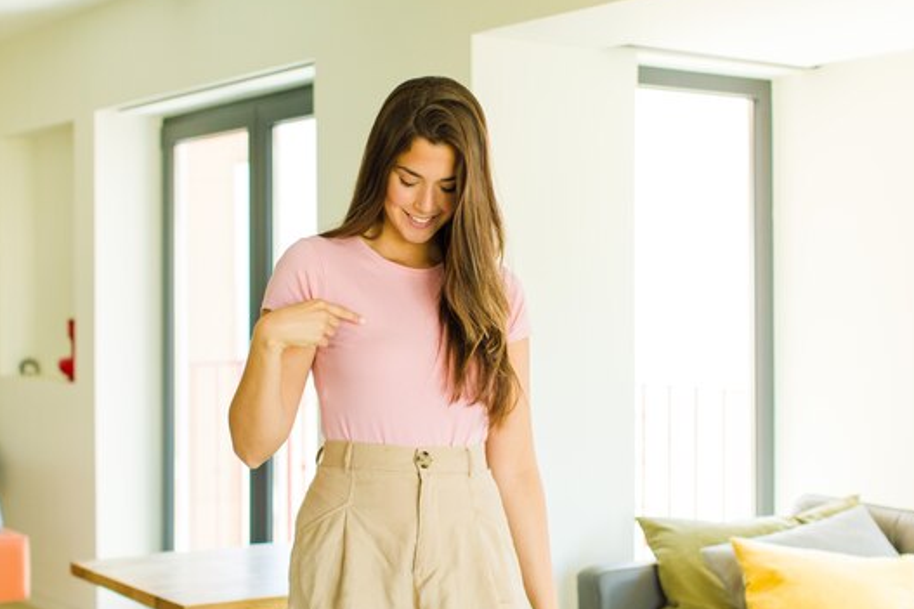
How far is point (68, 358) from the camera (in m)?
6.246
